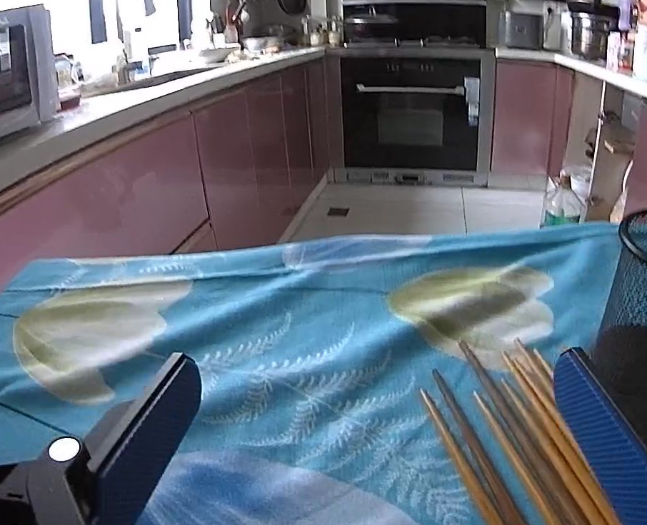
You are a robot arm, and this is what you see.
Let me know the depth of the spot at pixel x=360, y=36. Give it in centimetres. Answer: It's about 229 centimetres away.
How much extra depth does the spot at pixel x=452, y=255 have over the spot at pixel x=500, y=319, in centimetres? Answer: It's 7 centimetres farther away.
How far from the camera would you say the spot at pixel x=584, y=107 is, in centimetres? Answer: Looks like 163 centimetres.
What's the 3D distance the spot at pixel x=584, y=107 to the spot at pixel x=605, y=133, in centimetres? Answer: They're about 31 centimetres apart.
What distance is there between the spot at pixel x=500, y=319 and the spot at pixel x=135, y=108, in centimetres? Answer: ~84 centimetres
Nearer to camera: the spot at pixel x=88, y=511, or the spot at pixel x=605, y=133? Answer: It's the spot at pixel x=88, y=511.
